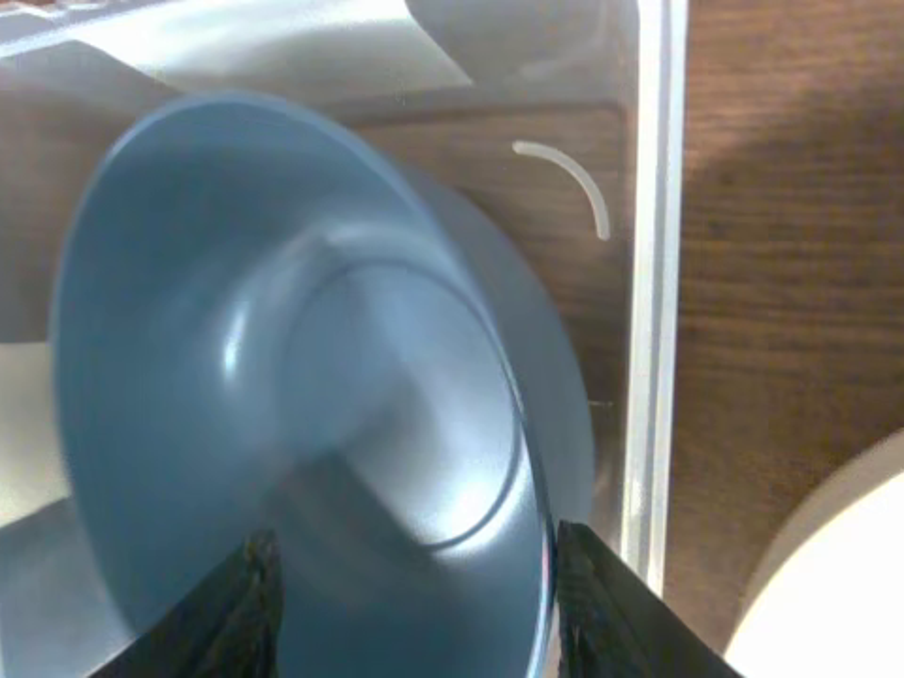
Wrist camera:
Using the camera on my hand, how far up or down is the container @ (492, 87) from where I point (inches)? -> 2.5 inches up
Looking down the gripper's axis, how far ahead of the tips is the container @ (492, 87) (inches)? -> 4.9 inches
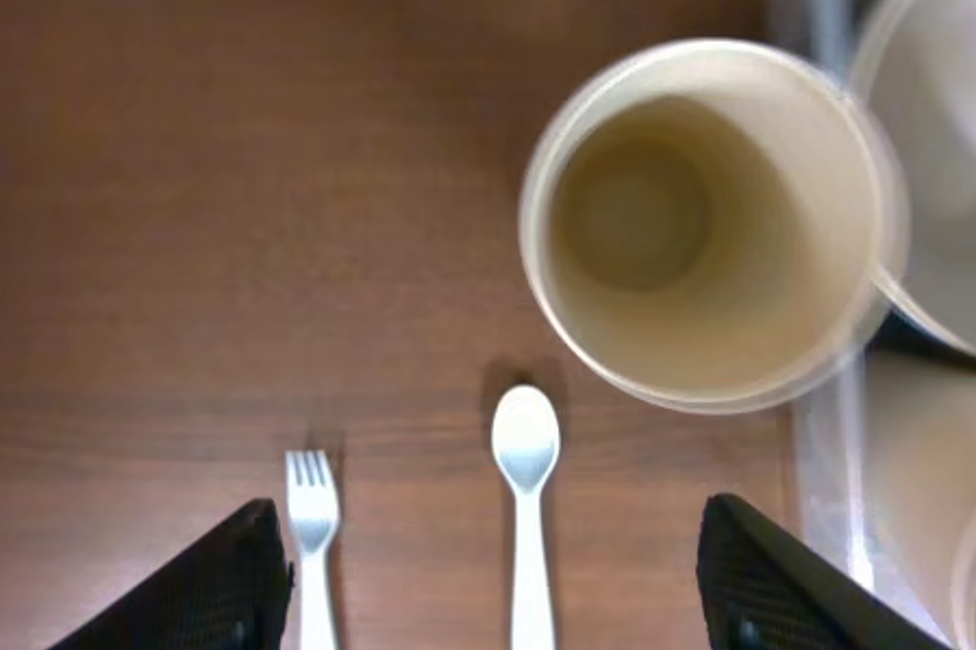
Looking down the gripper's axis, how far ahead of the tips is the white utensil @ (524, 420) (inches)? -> 8.4 inches
